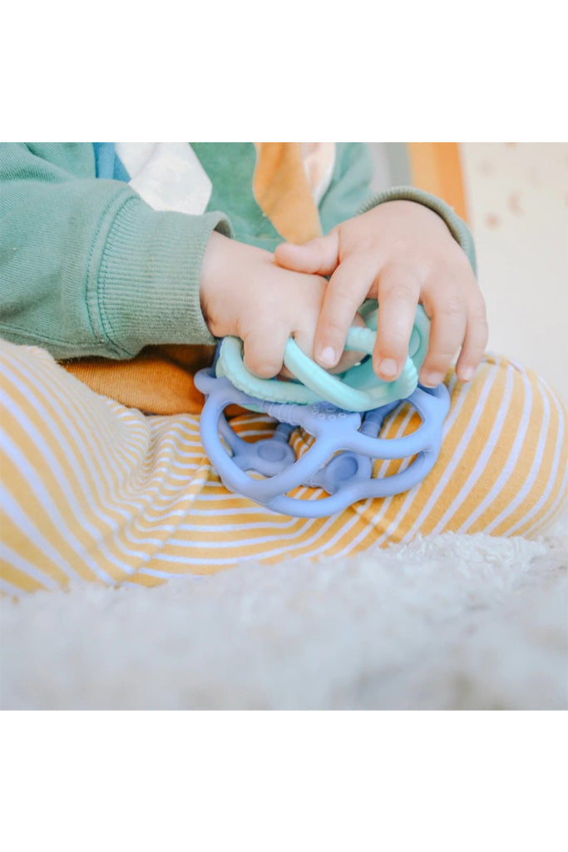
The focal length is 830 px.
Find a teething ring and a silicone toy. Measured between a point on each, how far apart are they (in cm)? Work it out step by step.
Teething ring: pixel (325, 383), depth: about 30.3 cm
Silicone toy: pixel (324, 420), depth: about 31.0 cm
Gap across the image: about 1.3 cm
Depth gap = 31.0 - 30.3 = 0.7 cm
Total distance = sqrt(gap across the image^2 + depth gap^2) = sqrt(1.3^2 + 0.7^2) = 1.5 cm
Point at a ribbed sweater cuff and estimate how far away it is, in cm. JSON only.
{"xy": [153, 278], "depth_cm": 33.5}
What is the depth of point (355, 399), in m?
0.307
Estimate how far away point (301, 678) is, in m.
0.232
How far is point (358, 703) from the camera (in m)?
0.235
